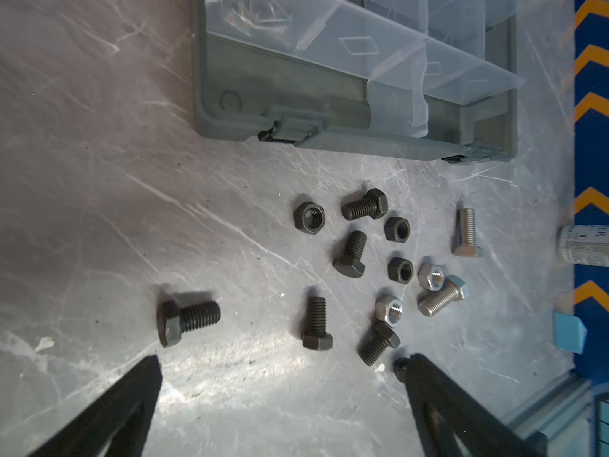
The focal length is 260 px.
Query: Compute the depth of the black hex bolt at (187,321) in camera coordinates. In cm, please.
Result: 14.3 centimetres.
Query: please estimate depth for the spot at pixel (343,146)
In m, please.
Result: 0.190 metres.
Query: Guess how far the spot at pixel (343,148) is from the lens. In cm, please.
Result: 19.7 centimetres.
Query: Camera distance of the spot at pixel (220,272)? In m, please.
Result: 0.168 metres.
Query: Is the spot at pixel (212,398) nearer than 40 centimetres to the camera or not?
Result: Yes.
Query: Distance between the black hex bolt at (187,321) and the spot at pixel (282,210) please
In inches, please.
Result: 3.6 inches.
